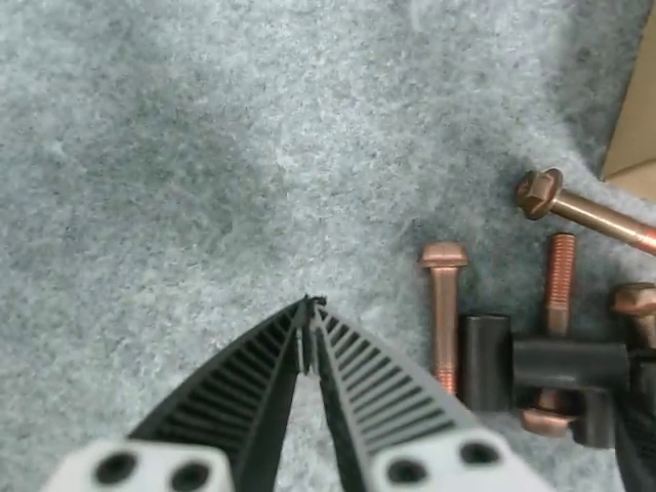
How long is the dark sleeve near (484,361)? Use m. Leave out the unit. 0.034
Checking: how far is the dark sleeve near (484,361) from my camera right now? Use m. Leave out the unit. 0.167
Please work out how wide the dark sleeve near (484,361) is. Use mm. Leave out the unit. 19
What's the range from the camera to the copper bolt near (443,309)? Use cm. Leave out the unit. 17.1
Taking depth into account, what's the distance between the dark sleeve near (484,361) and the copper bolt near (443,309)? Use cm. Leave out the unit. 2.3
